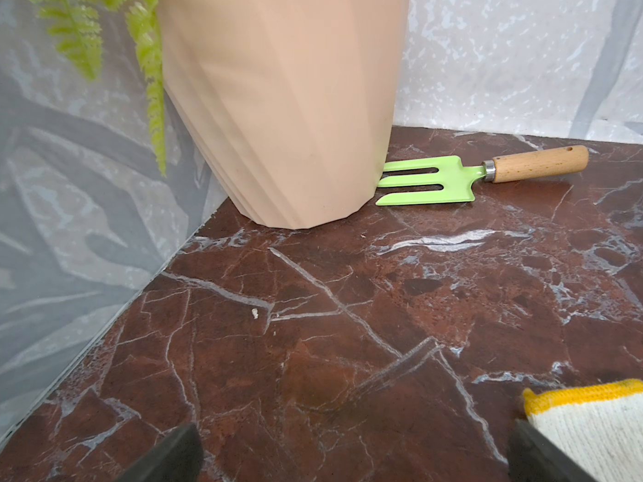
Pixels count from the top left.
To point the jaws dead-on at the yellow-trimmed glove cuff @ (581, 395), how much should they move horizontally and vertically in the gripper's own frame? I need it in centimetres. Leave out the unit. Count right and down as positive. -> [11.6, 3.8]
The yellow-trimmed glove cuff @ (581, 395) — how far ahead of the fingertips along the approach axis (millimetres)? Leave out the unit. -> 49
